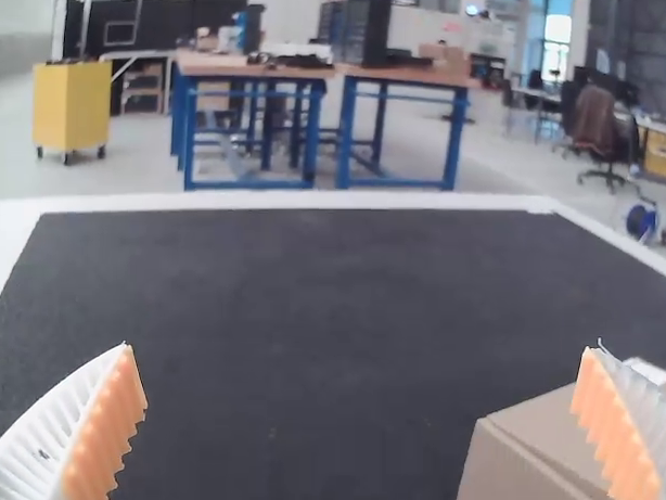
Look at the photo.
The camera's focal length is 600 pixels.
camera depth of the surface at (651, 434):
3.5 inches.
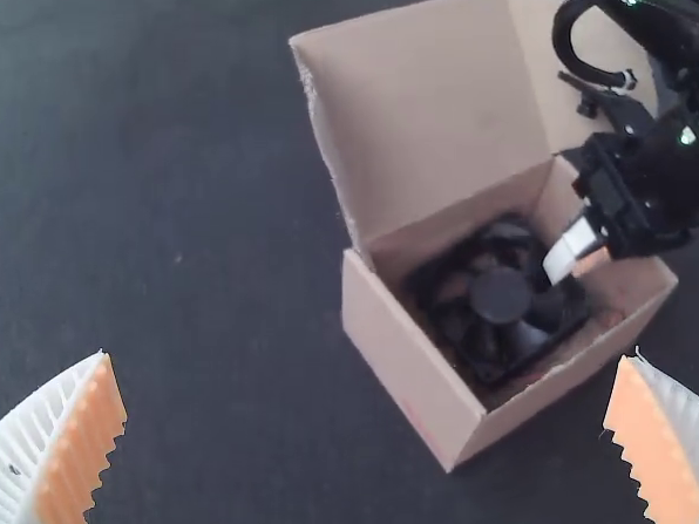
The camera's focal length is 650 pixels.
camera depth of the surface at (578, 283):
17.2 inches.
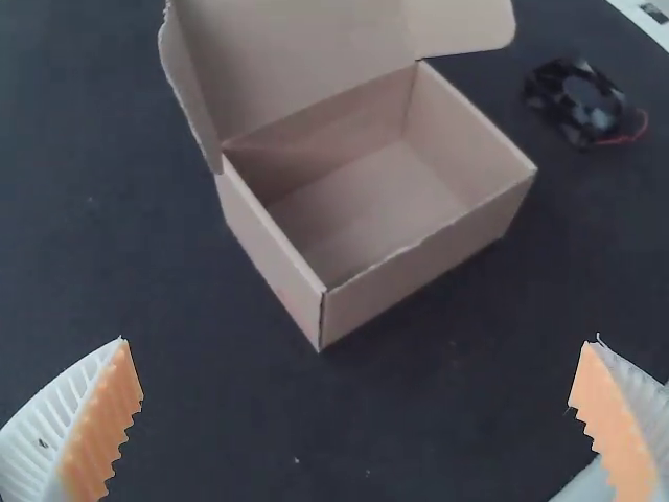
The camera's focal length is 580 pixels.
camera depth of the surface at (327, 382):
14.7 inches.
